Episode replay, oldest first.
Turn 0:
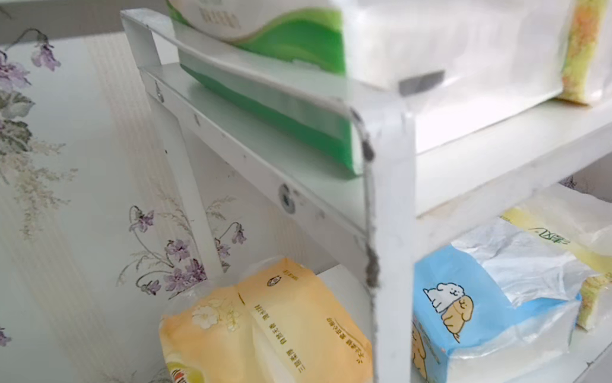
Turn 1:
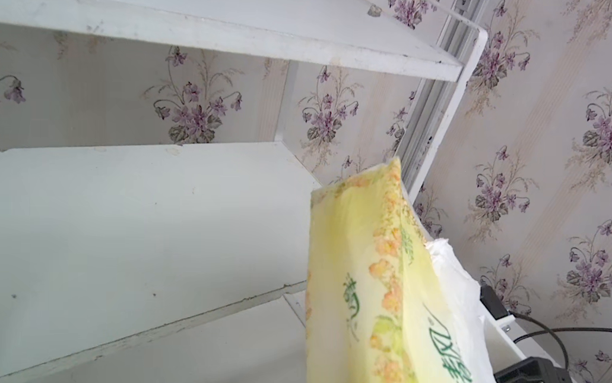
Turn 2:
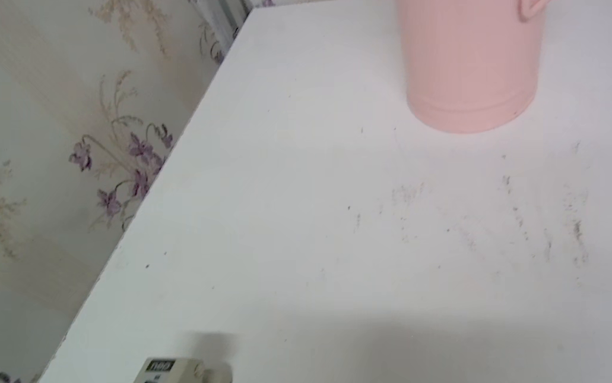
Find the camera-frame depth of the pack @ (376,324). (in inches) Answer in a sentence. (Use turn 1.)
Seen from the camera, the pack @ (376,324) lies at a depth of 4.0 inches.
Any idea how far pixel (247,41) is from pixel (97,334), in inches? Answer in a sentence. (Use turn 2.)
The distance of pixel (247,41) from pixel (97,334) is about 11.2 inches.
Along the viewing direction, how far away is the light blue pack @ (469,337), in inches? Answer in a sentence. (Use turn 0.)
The depth of the light blue pack @ (469,337) is 8.1 inches.
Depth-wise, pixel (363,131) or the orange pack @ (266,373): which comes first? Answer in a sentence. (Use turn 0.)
In the comparison between pixel (363,131) and the orange pack @ (266,373), the closer to the camera is pixel (363,131).
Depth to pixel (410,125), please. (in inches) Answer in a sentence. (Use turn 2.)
The distance between the camera and pixel (410,125) comes out to 11.2 inches.
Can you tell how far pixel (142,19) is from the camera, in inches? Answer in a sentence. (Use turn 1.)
The distance between the camera and pixel (142,19) comes out to 6.5 inches.
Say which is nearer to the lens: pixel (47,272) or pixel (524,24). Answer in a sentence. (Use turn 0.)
Of pixel (47,272) and pixel (524,24), the shallower in depth is pixel (524,24).
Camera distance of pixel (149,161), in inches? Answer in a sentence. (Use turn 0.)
Pixel (149,161) appears at a camera distance of 15.3 inches.
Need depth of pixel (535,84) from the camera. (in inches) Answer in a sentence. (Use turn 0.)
From the lens, pixel (535,84) is about 4.8 inches away.
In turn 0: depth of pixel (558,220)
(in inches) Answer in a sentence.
From the look of it, pixel (558,220) is 11.8 inches from the camera.
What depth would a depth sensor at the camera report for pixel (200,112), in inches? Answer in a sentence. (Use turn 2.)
The range from the camera to pixel (200,112) is 15.0 inches.
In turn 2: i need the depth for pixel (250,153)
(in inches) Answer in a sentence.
The camera is separated from pixel (250,153) by 12.8 inches.
